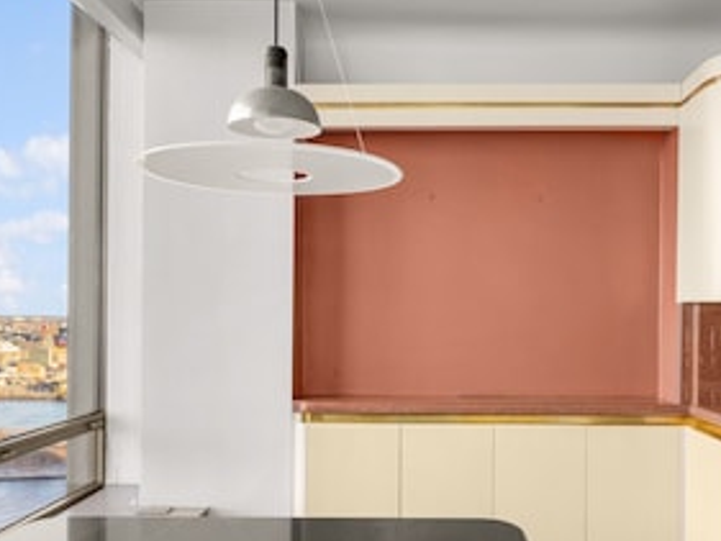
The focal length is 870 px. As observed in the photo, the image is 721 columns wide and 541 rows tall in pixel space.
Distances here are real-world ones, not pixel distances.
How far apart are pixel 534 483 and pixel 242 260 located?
1594 mm

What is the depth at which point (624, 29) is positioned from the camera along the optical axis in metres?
4.08

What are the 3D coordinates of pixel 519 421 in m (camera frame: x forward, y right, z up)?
(3.63, 0.68, -0.65)

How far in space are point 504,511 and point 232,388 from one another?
130cm

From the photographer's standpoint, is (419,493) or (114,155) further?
(114,155)

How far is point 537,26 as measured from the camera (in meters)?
4.06

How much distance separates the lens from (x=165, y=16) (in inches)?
157

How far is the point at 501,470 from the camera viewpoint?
11.9 ft

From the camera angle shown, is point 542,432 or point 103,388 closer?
point 542,432

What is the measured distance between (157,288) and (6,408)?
82cm

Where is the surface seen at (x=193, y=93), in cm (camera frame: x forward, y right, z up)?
(394, -72, 77)

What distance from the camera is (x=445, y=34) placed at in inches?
166

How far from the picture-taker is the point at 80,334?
166 inches

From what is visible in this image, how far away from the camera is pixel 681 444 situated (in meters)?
3.59

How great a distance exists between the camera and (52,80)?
396 centimetres

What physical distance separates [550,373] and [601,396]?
27 cm

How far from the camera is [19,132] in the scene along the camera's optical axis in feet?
11.9

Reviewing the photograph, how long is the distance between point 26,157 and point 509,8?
7.02 ft

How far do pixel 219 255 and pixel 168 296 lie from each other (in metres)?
0.29

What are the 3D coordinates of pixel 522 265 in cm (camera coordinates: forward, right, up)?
(409, 78, 2)
